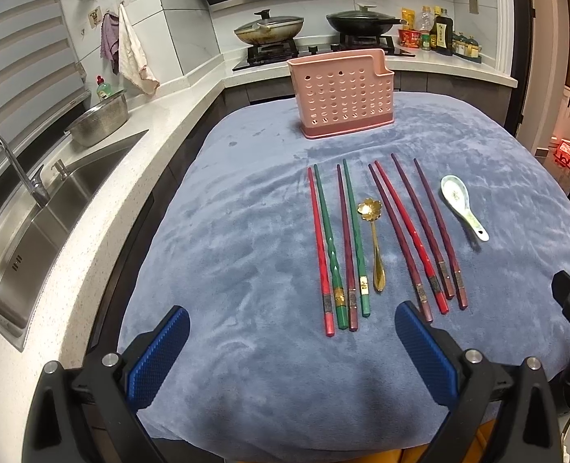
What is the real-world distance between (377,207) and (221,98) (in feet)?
2.577

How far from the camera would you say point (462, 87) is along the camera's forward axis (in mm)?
732

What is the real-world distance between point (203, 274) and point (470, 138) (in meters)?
0.507

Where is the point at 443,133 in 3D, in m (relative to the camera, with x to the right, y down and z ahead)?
(0.297, -0.184, 0.375)

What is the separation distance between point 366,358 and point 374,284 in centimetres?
7.3

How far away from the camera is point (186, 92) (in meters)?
0.759

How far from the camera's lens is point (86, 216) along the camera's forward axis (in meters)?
0.330

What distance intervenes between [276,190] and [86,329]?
321mm

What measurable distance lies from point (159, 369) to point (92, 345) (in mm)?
265

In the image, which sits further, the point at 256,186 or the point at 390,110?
the point at 390,110

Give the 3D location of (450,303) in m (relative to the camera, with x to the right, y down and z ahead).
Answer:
(0.158, 0.069, 0.195)

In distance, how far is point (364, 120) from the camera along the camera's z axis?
0.423 meters

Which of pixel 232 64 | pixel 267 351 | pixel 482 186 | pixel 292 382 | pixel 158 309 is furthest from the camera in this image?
pixel 232 64

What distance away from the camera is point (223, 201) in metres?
0.349

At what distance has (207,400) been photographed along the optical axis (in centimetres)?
17.7

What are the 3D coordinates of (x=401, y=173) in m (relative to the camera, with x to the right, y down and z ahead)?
(0.165, -0.082, 0.321)

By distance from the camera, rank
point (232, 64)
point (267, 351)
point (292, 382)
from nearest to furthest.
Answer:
point (292, 382), point (267, 351), point (232, 64)

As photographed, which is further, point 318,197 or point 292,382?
point 318,197

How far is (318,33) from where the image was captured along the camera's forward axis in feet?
3.508

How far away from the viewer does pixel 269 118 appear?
547 millimetres

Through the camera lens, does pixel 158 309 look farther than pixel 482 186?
No

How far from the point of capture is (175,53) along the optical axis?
0.695 meters

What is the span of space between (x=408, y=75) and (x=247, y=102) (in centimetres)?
64.4
